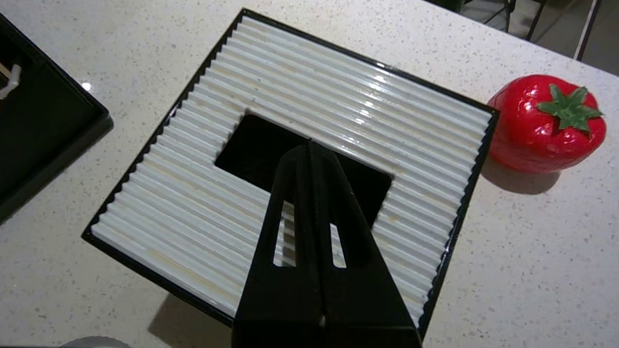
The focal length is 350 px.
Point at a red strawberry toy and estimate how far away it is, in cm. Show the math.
Position in the image: (546, 121)
Edges: (547, 75), (548, 172)
Size in pixels = sqrt((548 - 547)^2 + (172 - 75)^2) = 97 px
True size ≈ 7.7 cm
Distance from the camera = focal length * true size / size in pixels = 350 * 7.7 / 97 = 27.8 cm
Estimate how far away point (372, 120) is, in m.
0.154
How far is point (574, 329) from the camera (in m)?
0.260
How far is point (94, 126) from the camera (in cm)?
30.6
